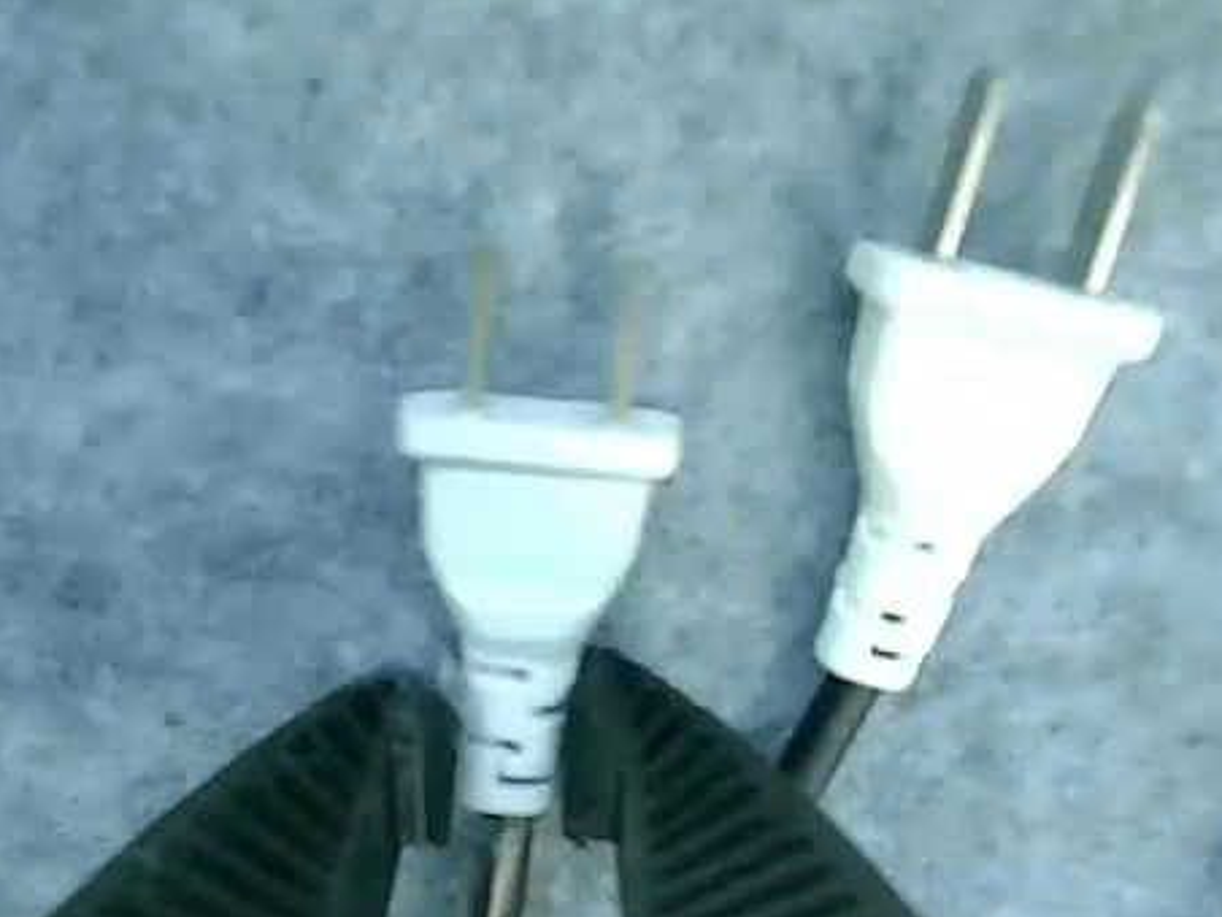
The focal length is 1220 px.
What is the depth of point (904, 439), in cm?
11.8
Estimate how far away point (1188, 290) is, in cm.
12.3
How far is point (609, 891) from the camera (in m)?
0.140
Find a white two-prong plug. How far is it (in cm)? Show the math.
Pixel: (982, 366)
Opposite edges: (850, 375), (1100, 395)
Size in pixels = sqrt((1100 - 850)**2 + (395 - 375)**2) = 251 px
True size ~ 2.3 cm
Distance = focal length * true size / size in pixels = 1220 * 2.3 / 251 = 11.2 cm
